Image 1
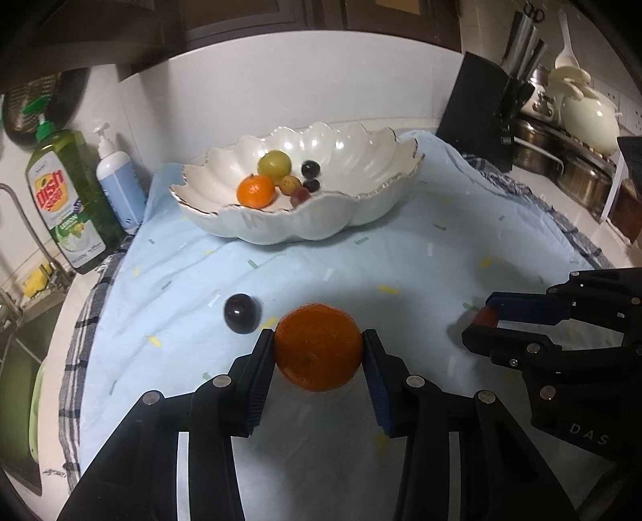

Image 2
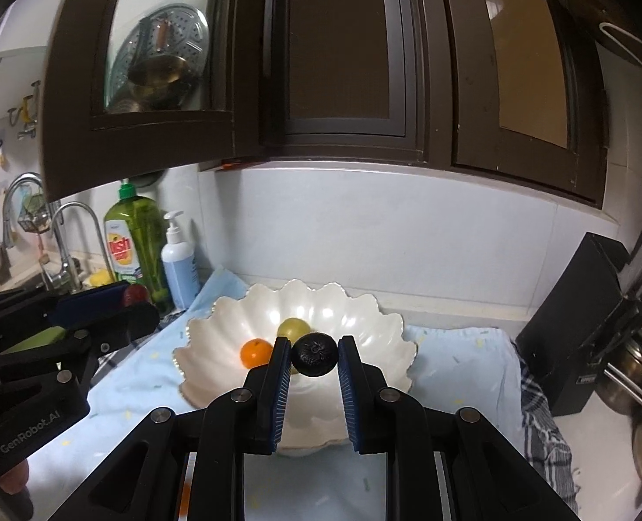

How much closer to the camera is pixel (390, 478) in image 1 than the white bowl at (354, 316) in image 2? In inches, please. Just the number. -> 11.6
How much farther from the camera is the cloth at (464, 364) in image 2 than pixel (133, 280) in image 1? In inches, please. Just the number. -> 4.0
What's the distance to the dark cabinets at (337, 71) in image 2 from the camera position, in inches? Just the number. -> 17.0
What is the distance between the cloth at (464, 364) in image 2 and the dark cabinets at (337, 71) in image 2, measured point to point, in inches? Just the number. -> 21.7
